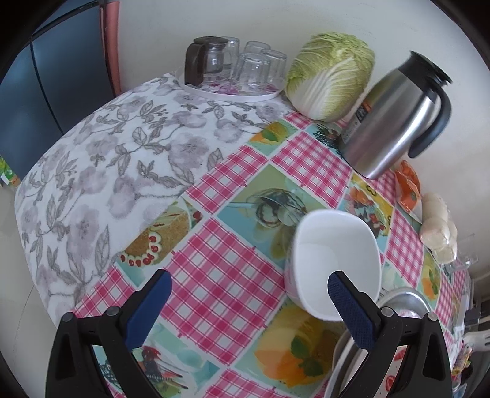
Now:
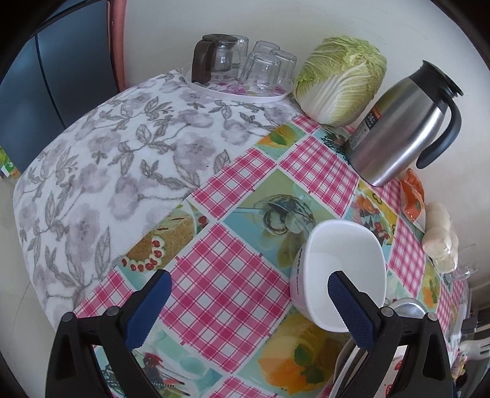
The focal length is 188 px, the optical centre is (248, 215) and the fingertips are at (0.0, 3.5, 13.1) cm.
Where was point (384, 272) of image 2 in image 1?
[379, 262]
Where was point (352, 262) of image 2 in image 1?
[346, 253]
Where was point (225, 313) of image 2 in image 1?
[220, 305]
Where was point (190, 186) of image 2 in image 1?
[184, 184]
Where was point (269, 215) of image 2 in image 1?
[262, 209]
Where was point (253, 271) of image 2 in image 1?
[247, 263]
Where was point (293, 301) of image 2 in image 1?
[288, 292]
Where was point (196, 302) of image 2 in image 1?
[192, 294]
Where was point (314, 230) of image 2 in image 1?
[304, 220]
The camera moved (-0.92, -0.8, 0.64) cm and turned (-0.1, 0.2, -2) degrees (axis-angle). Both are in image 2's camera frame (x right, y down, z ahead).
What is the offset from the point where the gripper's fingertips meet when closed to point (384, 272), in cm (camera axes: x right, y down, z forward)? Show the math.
In image 1: (379, 262)
Lens distortion: too large to triangulate
Depth by eye ~ 16.1 cm
Right of the camera ~ 15.1 cm
Down from the camera ~ 6.2 cm
From the fingertips = (right, down, depth) - fingertips = (15.1, 6.2, 16.1) - (0.0, 3.5, 13.1) = (15.1, 2.7, 3.0) cm
If I closed now, would that point be between the fingertips? no
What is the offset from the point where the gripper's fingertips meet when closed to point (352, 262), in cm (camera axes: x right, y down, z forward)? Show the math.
In image 1: (346, 253)
Lens distortion: too large to triangulate
Depth by eye ~ 20.3 cm
Right of the camera ~ 12.9 cm
Down from the camera ~ 5.8 cm
From the fingertips = (right, down, depth) - fingertips = (12.9, 5.8, 20.3) - (0.0, 3.5, 13.1) = (12.9, 2.3, 7.2) cm
If I closed now, would that point be between the fingertips? no
